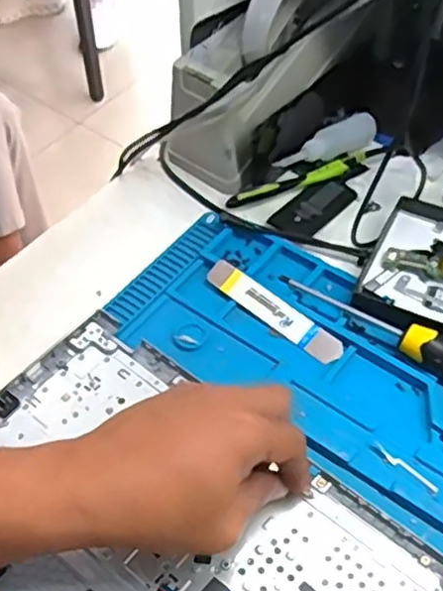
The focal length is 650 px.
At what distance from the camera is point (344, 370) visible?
1.523ft

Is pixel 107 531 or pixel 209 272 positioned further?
pixel 209 272

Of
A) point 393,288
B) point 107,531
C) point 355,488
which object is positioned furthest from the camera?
point 393,288

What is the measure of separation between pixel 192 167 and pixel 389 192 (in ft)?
0.553

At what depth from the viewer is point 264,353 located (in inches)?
18.61

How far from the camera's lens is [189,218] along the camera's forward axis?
57.0cm

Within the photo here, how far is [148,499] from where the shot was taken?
30.7 centimetres

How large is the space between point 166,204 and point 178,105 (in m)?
0.076

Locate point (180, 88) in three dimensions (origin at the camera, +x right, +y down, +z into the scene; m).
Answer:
(-0.034, -0.157, 0.560)

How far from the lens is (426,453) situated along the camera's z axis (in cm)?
41.8

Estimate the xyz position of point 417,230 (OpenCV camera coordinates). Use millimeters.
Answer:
(150, -45, 531)

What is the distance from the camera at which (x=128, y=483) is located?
12.06 inches

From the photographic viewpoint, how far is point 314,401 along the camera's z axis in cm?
44.0

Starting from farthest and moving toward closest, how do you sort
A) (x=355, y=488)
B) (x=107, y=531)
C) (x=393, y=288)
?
(x=393, y=288) → (x=355, y=488) → (x=107, y=531)

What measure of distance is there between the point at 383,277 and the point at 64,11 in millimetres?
2057

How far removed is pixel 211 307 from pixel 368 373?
0.126 m

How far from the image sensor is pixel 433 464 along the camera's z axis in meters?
0.410

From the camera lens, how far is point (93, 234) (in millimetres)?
553

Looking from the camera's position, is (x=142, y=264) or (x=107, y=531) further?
(x=142, y=264)

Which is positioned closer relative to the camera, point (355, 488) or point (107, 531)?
point (107, 531)

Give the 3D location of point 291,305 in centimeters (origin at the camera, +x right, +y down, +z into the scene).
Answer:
(5.2, 1.1, 50.0)

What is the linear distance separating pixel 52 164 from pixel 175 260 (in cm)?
149.1

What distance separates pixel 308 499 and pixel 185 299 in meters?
0.184
